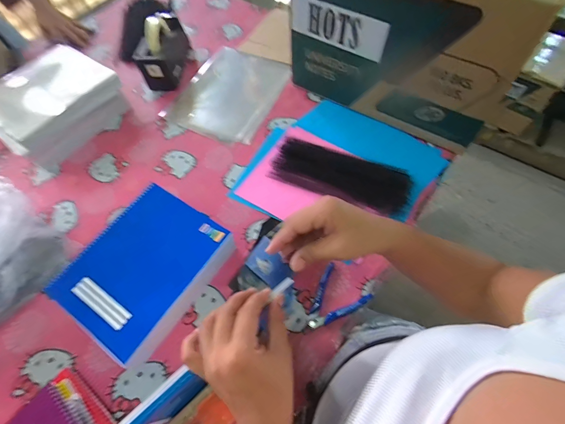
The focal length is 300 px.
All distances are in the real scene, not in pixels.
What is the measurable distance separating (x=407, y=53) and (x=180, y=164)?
20.08 inches

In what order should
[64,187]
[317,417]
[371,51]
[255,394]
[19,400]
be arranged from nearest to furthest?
[255,394], [317,417], [19,400], [371,51], [64,187]

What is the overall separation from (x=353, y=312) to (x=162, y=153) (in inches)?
21.06

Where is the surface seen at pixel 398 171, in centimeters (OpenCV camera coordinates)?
(24.0, -8.4, 60.9)

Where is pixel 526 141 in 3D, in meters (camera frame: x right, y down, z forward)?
(1.313, -0.377, 1.590)

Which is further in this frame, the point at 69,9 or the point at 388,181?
the point at 69,9

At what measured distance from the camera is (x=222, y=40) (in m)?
0.889

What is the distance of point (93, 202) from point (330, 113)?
573 millimetres

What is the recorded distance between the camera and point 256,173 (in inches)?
24.96

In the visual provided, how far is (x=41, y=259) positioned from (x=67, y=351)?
0.176 meters

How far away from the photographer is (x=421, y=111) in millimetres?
614

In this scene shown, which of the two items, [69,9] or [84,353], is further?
[69,9]

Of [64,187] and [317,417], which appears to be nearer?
[317,417]

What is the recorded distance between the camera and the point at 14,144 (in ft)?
2.036

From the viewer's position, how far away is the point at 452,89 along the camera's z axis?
0.538 meters

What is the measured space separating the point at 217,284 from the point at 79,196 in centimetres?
37.8

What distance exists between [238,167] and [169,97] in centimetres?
31.4

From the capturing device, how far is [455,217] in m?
1.478

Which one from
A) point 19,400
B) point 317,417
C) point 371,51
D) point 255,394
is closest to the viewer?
point 255,394

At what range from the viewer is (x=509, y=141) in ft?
5.301

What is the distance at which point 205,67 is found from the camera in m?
0.825

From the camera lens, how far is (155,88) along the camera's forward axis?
777 mm

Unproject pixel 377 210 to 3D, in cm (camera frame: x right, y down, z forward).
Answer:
(18.4, -0.3, 57.7)
